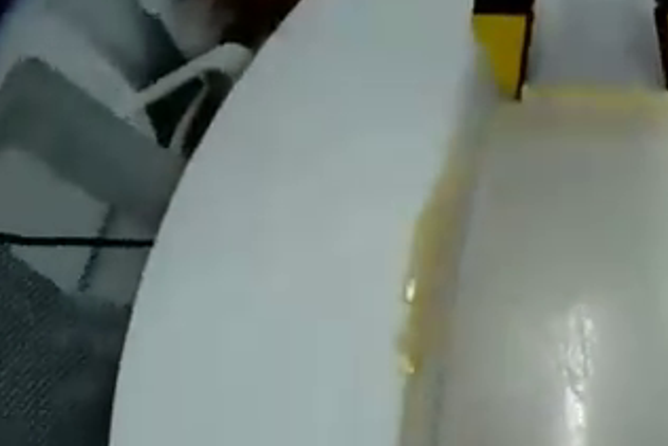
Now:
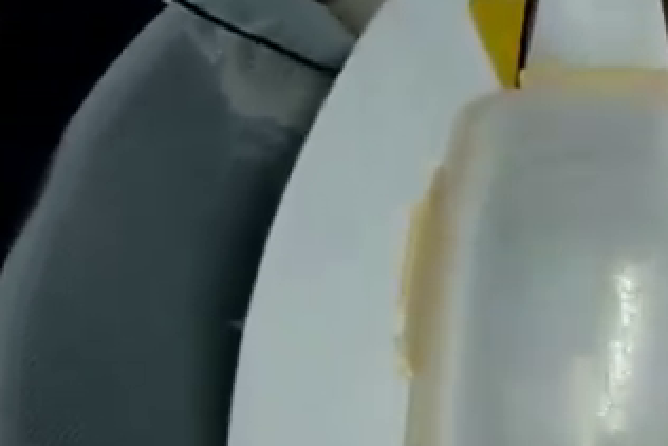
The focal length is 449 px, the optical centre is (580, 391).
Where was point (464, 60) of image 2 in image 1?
[300, 243]
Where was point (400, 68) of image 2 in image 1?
[212, 257]
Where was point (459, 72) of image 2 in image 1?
[289, 283]
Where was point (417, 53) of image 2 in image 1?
[239, 217]
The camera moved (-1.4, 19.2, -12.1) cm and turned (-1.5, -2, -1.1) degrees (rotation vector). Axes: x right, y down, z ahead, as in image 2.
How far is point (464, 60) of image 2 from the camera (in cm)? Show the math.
Same point in image 1: (300, 243)
Lens distortion: too large to triangulate
Depth ≈ 26.9 cm
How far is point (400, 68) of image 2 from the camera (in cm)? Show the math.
Same point in image 1: (212, 257)
Lens distortion: too large to triangulate
Depth ≈ 26.9 cm
